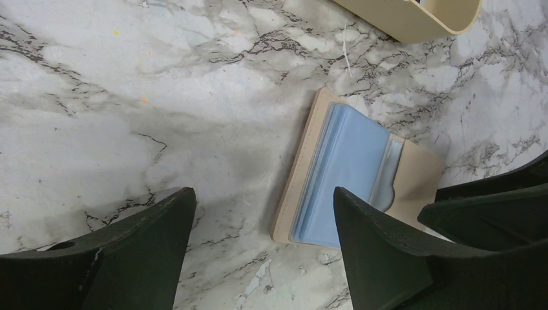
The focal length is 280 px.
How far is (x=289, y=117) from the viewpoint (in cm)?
18.2

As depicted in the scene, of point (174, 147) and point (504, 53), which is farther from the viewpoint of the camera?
point (504, 53)

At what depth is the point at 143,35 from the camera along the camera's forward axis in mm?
133

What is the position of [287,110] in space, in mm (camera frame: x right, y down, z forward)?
(7, -31, 181)

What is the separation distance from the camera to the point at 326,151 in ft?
0.606

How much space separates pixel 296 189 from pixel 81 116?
0.397ft

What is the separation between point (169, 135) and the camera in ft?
0.473

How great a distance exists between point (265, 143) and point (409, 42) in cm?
14.7

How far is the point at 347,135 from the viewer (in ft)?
0.625

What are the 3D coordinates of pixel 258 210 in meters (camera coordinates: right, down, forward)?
(-0.011, 0.033, 0.178)

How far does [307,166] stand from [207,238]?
75 mm

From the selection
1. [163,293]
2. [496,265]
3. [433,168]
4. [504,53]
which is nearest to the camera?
[496,265]

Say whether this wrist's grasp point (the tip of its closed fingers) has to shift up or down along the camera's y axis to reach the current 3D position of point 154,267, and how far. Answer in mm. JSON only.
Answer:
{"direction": "down", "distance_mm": 19}

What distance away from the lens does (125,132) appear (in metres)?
0.133

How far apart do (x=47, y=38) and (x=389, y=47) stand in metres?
0.221

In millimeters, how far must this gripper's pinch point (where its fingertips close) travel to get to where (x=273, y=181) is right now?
33

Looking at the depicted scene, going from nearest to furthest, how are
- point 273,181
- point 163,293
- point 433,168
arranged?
point 163,293
point 273,181
point 433,168

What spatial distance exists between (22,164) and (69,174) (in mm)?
16

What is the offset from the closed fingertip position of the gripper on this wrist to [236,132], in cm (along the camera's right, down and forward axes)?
(-1.7, -3.4, 1.5)

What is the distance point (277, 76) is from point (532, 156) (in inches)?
18.49

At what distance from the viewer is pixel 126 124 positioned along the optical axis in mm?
133

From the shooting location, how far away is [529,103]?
15.54 inches

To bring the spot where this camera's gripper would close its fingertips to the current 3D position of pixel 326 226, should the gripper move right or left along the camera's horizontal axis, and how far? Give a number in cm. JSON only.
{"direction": "right", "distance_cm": 4.0}

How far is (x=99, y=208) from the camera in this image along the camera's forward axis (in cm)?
13.1

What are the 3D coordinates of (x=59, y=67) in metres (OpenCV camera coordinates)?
(-0.092, -0.039, 0.118)

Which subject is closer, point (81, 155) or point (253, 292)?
point (81, 155)

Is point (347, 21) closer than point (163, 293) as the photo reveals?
No
